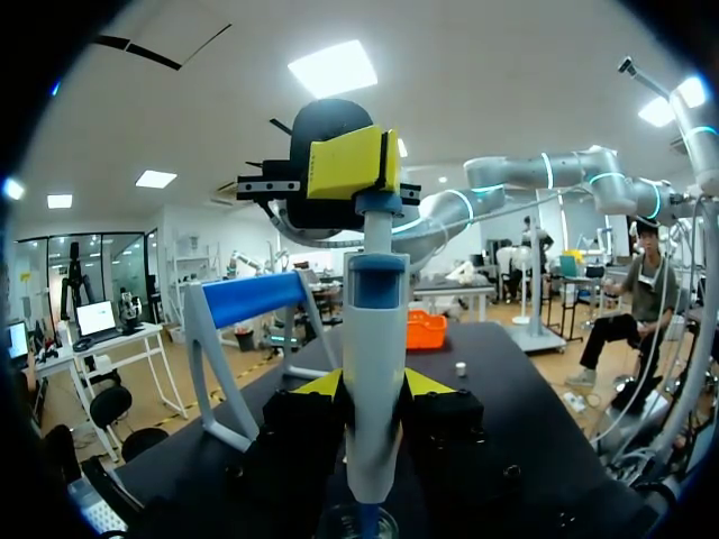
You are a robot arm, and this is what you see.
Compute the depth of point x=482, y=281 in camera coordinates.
About 197 centimetres.
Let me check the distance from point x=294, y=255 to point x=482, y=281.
About 541 centimetres.
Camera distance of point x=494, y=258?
About 487 centimetres.
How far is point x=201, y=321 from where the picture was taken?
About 25 centimetres.
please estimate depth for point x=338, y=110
About 15 centimetres.
